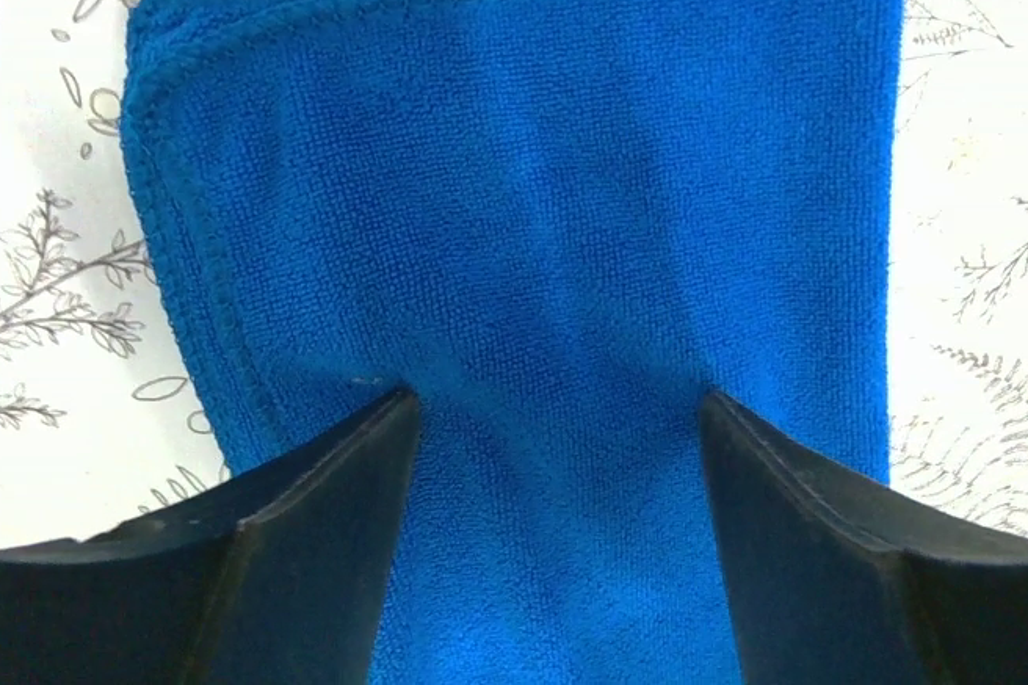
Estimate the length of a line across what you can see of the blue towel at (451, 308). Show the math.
Physical span ~ 15.8 cm
Edge pixels: (166, 308), (884, 308)
Span in the image = 884 - 166 = 718 px
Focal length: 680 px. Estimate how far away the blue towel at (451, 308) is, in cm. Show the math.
Distance from the camera = focal length * physical span / span in the image = 680 * 15.8 / 718 = 15.0 cm
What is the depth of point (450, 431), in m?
0.15
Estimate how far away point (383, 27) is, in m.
0.13
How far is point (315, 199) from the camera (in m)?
0.13
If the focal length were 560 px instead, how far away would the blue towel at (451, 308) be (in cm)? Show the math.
Distance from the camera = focal length * physical span / span in the image = 560 * 15.8 / 718 = 12.3 cm
